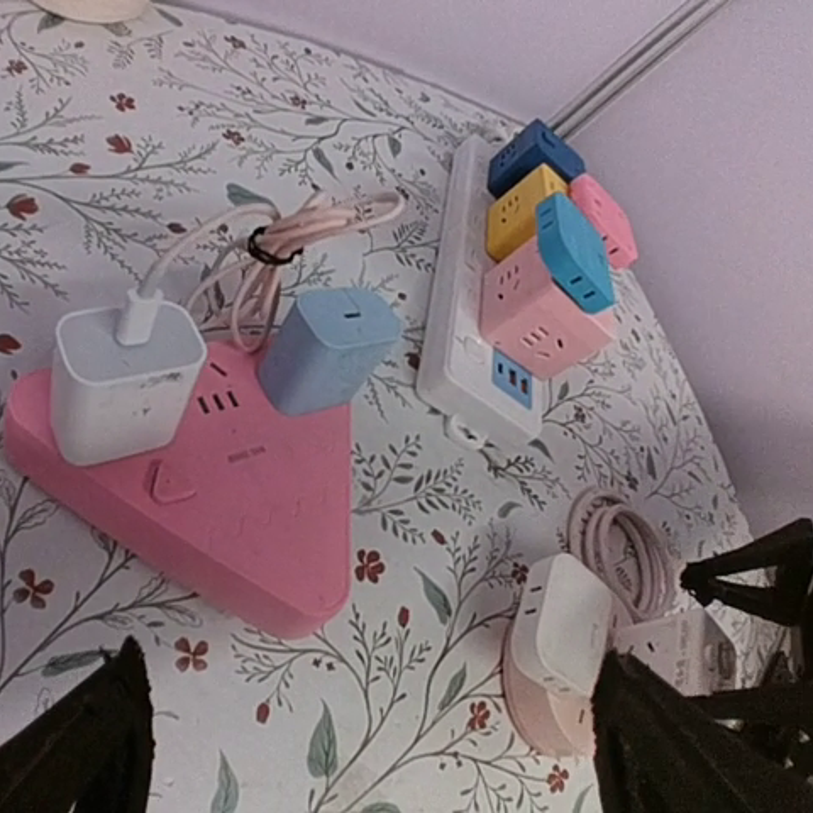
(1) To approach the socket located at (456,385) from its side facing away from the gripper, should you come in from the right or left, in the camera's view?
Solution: right
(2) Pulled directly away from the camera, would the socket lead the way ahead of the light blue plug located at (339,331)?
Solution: yes
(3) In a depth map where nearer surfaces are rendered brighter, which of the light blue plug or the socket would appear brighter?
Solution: the light blue plug
